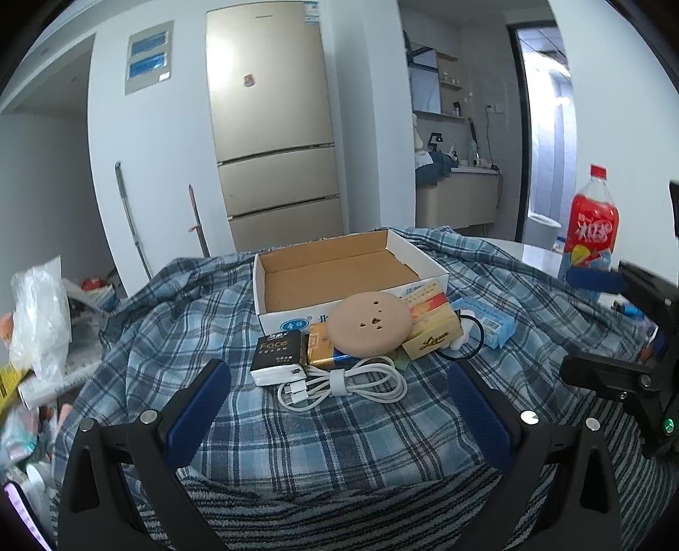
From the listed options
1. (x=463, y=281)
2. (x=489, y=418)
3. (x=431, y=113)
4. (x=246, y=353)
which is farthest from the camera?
(x=431, y=113)

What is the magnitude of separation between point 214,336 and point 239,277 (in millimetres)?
153

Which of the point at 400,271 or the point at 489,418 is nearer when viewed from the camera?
the point at 489,418

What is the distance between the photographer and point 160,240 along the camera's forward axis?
1.404 meters

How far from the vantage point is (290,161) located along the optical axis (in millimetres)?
1044

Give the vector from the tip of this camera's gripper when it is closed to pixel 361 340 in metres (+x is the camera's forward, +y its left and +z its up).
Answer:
(0.096, -0.020, -0.014)

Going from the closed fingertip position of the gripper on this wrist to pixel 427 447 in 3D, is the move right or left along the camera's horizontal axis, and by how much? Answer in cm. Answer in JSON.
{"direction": "right", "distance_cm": 6.6}

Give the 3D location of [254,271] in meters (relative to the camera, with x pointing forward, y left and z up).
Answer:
(0.363, 0.122, 0.021)

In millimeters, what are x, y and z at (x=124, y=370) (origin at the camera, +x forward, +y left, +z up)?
(218, 253, -101)

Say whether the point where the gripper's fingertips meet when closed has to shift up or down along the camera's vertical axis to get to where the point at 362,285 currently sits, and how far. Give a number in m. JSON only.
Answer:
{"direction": "up", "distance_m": 0.036}

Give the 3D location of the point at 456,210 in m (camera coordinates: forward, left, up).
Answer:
(1.553, -0.775, 0.498)

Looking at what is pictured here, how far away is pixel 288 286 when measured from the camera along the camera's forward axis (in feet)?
1.320

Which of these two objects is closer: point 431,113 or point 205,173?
point 205,173

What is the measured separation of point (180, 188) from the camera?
4.333 ft

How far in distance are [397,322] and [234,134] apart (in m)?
1.070

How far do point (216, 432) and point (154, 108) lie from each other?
5.886ft

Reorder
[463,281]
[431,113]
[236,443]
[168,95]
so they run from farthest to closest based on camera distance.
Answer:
[431,113]
[168,95]
[463,281]
[236,443]

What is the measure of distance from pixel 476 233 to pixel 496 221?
10.39 inches

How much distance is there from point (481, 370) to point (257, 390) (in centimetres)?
21.9

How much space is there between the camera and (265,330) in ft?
0.921

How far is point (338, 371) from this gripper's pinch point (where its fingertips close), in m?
0.099

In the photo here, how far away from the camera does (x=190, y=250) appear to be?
1.518 metres

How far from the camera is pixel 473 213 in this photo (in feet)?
5.308

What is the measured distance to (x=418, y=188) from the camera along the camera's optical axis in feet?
4.823

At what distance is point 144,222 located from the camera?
1.308 metres

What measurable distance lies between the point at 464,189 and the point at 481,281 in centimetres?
142.5

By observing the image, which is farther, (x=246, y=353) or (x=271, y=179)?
(x=271, y=179)
